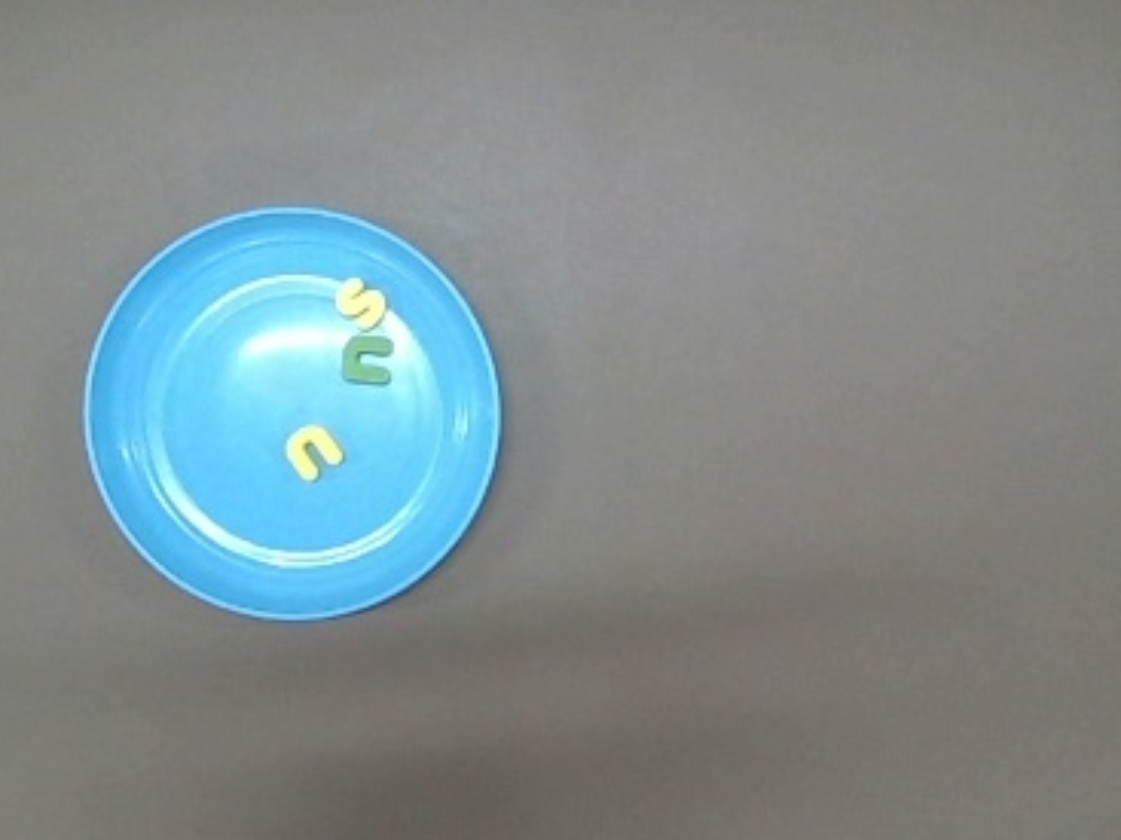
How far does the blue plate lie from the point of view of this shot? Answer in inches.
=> 23.0
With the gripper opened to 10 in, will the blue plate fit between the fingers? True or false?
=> true
